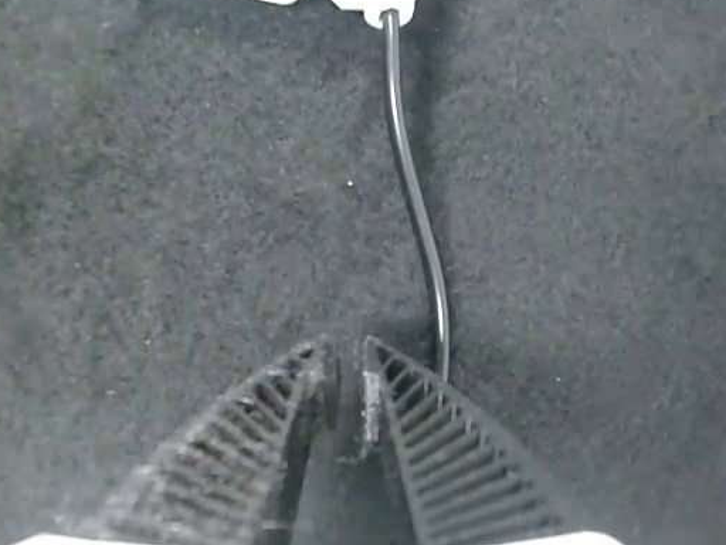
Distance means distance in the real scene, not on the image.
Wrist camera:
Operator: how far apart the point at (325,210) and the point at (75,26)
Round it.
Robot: My estimate is 7 centimeters.
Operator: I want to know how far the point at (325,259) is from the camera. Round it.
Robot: It's roughly 14 centimeters from the lens.
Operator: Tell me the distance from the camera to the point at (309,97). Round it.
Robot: I'd say 14 centimeters.
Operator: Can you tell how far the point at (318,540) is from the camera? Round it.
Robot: 14 centimeters.
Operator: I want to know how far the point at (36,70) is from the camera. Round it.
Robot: It's 14 centimeters away.
